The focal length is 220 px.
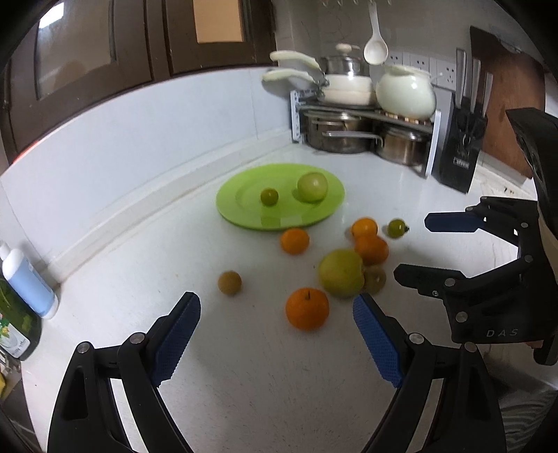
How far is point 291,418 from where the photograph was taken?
0.417ft

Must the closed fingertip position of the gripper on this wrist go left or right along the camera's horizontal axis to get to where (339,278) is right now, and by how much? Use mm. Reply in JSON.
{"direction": "right", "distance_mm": 58}

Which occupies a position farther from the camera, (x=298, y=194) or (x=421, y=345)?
(x=298, y=194)

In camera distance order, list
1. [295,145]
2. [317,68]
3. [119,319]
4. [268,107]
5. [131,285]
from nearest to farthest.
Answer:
[119,319] → [131,285] → [317,68] → [268,107] → [295,145]

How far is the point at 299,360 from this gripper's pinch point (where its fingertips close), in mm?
88

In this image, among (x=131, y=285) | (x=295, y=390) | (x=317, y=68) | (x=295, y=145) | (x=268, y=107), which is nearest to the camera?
(x=295, y=390)

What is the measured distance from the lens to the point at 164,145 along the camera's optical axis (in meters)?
0.353

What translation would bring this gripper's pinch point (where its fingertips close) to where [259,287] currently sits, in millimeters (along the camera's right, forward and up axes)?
(-20, 105, -23)

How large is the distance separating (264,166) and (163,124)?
0.763ft

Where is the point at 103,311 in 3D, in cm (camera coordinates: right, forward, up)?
(-23.9, 21.0, -10.4)

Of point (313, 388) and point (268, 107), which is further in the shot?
point (268, 107)

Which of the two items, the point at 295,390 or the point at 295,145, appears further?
the point at 295,145

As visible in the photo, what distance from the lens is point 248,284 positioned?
240 mm

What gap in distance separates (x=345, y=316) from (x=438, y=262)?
160 mm

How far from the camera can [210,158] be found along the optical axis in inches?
17.48

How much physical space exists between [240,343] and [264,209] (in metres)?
0.214

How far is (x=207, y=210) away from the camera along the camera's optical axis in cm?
36.5

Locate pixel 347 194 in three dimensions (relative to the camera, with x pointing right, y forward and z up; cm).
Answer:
(12.8, 37.0, 7.6)

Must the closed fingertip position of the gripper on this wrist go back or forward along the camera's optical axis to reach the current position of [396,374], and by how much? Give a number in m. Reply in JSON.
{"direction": "back", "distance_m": 0.075}

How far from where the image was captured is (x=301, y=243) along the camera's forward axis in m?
0.257

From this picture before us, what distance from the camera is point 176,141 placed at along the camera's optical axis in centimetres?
37.0

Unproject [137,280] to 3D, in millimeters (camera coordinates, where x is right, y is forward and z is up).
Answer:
(-198, 252, -63)

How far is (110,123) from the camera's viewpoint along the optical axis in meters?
0.248

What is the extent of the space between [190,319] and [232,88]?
495mm

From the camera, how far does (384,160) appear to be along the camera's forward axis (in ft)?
1.618

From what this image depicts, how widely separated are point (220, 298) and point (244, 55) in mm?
603

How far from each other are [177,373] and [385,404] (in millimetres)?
192
